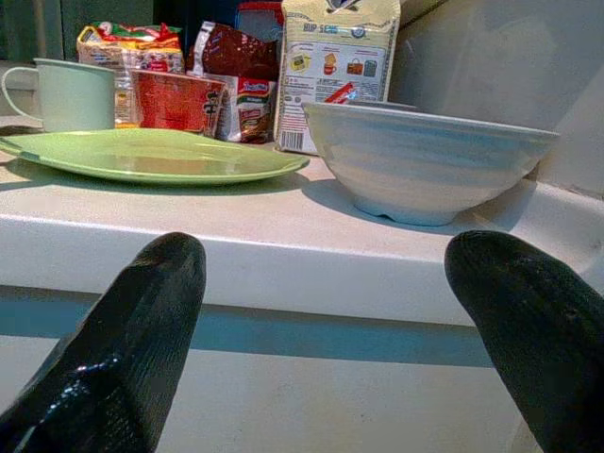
<question>Depth estimate for pixel <184, 217>, please.</question>
<answer>0.208 m</answer>
<question>How much distance lies between pixel <562, 127> and pixel <508, 68>, point to point?</question>
<answer>0.090 m</answer>
<question>Depth ordering question: pixel <562, 127> in front of pixel <8, 262> relative to the camera? Yes or no?</question>
<answer>no</answer>
<question>how far pixel <170, 290> from pixel <180, 219></question>
<answer>0.135 m</answer>
<question>Depth check: is pixel <180, 219> in front of pixel <444, 413> from the camera's point of view? Yes or no?</question>
<answer>yes</answer>
<question>is pixel <508, 68> closer than 0.2 m to the camera
Yes or no?</question>
<answer>no</answer>
<question>how far away is pixel <170, 290> from the camera in this shot</question>
<answer>0.076 m</answer>
<question>Between pixel <184, 217> and pixel <444, 413>, how far is it?</question>
<answer>0.209 m</answer>
